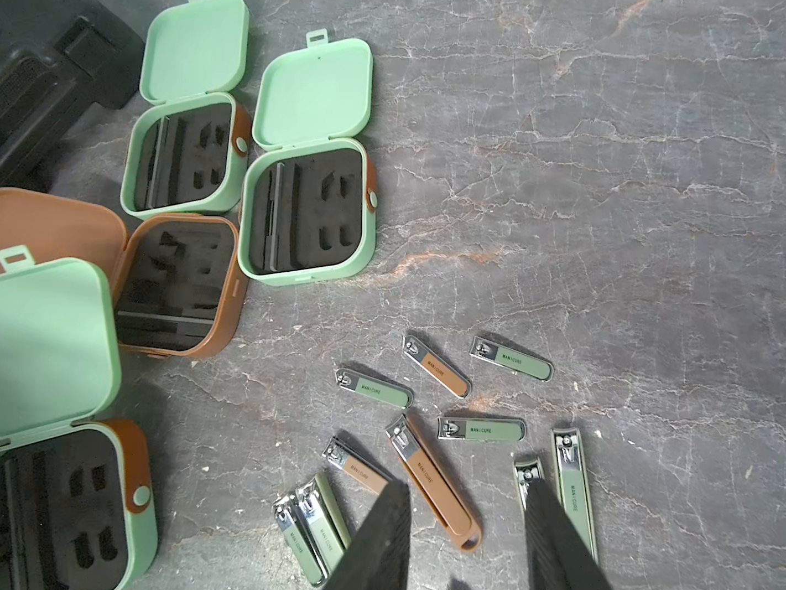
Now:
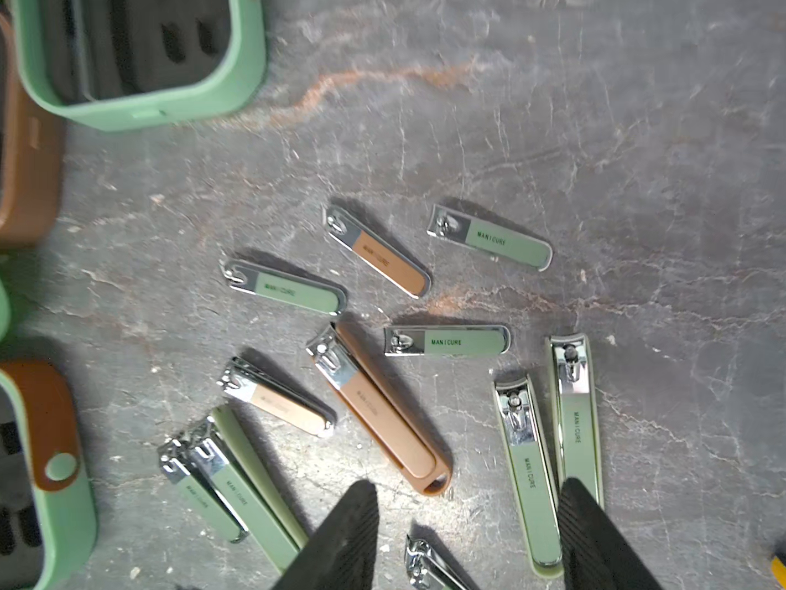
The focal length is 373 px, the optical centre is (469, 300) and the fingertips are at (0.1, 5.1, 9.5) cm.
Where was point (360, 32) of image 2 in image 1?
[433, 232]
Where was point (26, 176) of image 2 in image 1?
[226, 313]
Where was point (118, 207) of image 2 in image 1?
[272, 332]
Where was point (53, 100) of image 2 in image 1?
[252, 270]
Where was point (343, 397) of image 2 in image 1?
[408, 467]
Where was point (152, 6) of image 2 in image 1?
[314, 218]
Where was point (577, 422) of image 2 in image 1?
[574, 493]
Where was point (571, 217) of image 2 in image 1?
[565, 346]
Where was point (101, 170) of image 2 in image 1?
[266, 309]
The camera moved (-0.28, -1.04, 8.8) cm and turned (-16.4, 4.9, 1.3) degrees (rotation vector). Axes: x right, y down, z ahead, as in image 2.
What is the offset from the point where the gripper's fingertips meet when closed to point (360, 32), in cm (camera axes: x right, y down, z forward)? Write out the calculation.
Same point in image 1: (433, 232)
Lens distortion: small, but non-square pixels can throw off triangulation
Estimated depth ~ 18.1 cm
Right of the camera ~ -5.2 cm
Down from the camera ~ -12.1 cm
Offset = (right, down, depth) - fingertips = (-5.2, -12.1, 18.1) - (0.1, 5.1, 9.5) = (-5.3, -17.2, 8.6) cm
If I closed now, would that point be between the fingertips? no
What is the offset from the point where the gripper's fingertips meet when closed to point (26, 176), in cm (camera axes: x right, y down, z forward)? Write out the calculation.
Same point in image 1: (226, 313)
Lens distortion: small
With the camera's turn undone = (226, 313) rotated by (16.4, -4.9, -1.3) degrees = (168, 208)
Parallax in x = 168 - 26 = 142 px
Pixels from centre = 168 - 469 = -301 px
Depth = (focal length * move right - pixels from centre * move ahead) / parallax = (373 * (-0.28) - (-301) * 8.8) / 142 = (-104.44 - (-2648.8)) / 142 = 2544.36 / 142 = 17.9 cm
Right of the camera ~ -21.3 cm
Down from the camera ~ -5.5 cm
Offset = (right, down, depth) - fingertips = (-21.3, -5.5, 17.9) - (0.1, 5.1, 9.5) = (-21.4, -10.6, 8.4) cm
If I closed now, would that point be between the fingertips? no
